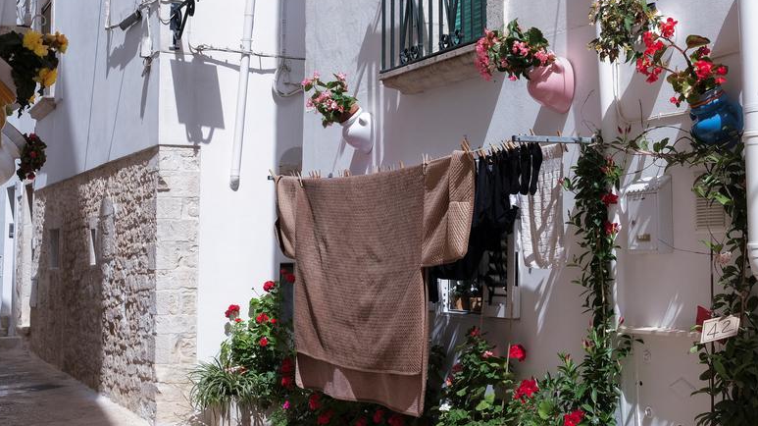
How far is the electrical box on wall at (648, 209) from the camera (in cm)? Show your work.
Edge pixels: (655, 178), (658, 252)
Actual size: about 35.2 cm
Apparent size = sqrt((658 - 655)^2 + (252 - 178)^2) = 74 px
Focal length: about 1040 px
Depth = focal length * actual size / apparent size = 1040 * 35.2 / 74 = 494.7 cm
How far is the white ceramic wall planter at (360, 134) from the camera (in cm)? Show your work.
Edge pixels: (360, 109), (360, 153)
Actual size: about 32.6 cm
Apparent size = 153 - 109 = 44 px
Depth = focal length * actual size / apparent size = 1040 * 32.6 / 44 = 770.5 cm
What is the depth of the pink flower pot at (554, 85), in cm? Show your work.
Edge pixels: (558, 56), (558, 113)
Actual size: about 30.6 cm
Apparent size = 113 - 56 = 57 px
Depth = focal length * actual size / apparent size = 1040 * 30.6 / 57 = 558.3 cm
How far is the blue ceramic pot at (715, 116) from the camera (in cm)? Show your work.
Edge pixels: (718, 88), (718, 144)
Actual size: about 24.5 cm
Apparent size = 144 - 88 = 56 px
Depth = focal length * actual size / apparent size = 1040 * 24.5 / 56 = 455.0 cm
